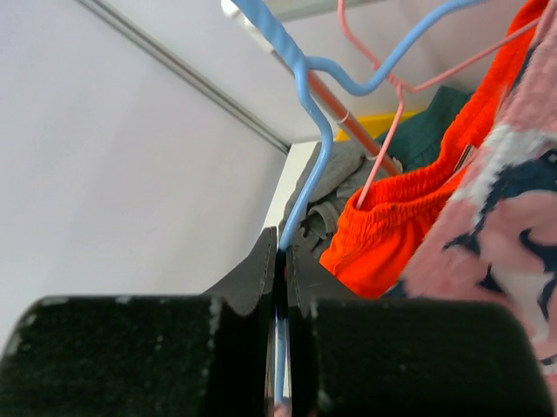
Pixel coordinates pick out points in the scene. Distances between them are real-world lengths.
[request] Between the spot at [248, 155] and the spot at [316, 129], what's the distance?
[reply] 22.7 cm
[request] How far does the camera sit from the spot at [316, 129]?
[reply] 89.5 cm
[request] What's the distance to the spot at [199, 93] from the camera position?
[reply] 89.7 cm
[request] Which is closer to where the photo was taken from, the spot at [335, 59] or the spot at [297, 172]?
[reply] the spot at [335, 59]
[request] How far away from the viewer does the spot at [248, 155] sit?
[reply] 101.3 cm
[request] The spot at [237, 78] and the spot at [65, 165]: which of them is farther from the lens?
[reply] the spot at [237, 78]
[request] What is the distance between the spot at [65, 165] and the spot at [335, 59], measured point to point?
[reply] 57.2 cm
